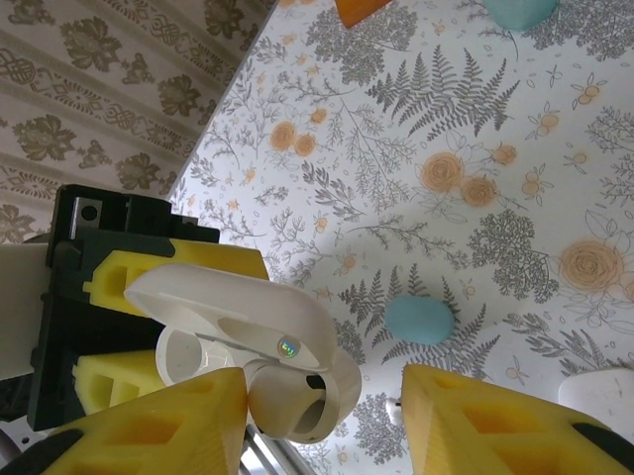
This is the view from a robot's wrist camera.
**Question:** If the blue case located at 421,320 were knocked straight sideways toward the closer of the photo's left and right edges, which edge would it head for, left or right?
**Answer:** Right.

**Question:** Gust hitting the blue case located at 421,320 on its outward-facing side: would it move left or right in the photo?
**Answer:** Left.

